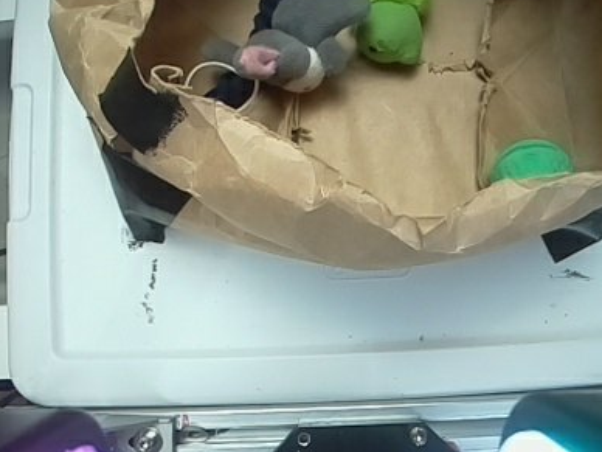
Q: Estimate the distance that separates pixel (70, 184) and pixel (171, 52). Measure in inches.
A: 3.9 inches
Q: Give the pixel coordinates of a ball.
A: (529, 162)
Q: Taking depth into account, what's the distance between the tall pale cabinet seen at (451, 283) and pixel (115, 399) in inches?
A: tall pale cabinet not found
